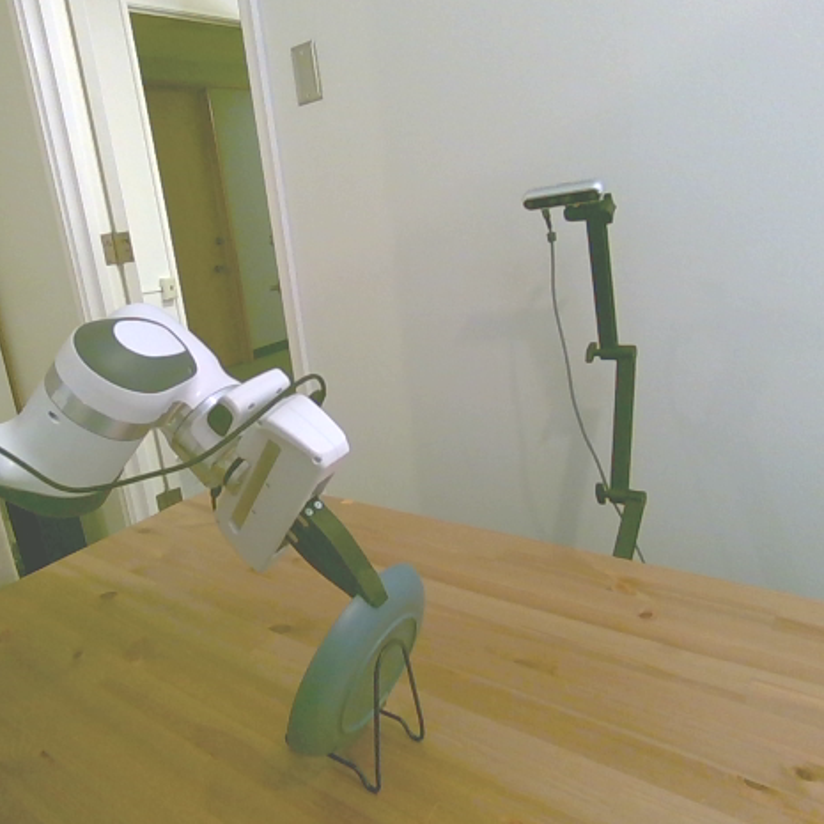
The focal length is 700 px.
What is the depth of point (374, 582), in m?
0.58
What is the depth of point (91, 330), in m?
0.54
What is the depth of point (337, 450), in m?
0.55
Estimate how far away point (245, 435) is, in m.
0.57
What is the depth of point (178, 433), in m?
0.61
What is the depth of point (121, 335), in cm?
54.7
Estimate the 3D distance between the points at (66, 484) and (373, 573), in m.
0.26
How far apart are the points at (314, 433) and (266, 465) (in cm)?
6.7
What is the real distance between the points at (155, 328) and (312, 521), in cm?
20.9
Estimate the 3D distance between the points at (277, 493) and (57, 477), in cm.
17.7
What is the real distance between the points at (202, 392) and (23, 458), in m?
0.15
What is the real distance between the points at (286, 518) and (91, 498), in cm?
16.5
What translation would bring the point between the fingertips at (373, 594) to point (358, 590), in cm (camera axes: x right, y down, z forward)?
-1.2, -0.5, -0.7
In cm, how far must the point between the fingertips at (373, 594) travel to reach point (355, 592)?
1.5
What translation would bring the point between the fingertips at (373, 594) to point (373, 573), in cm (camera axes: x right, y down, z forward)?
0.0, -1.8, 0.0
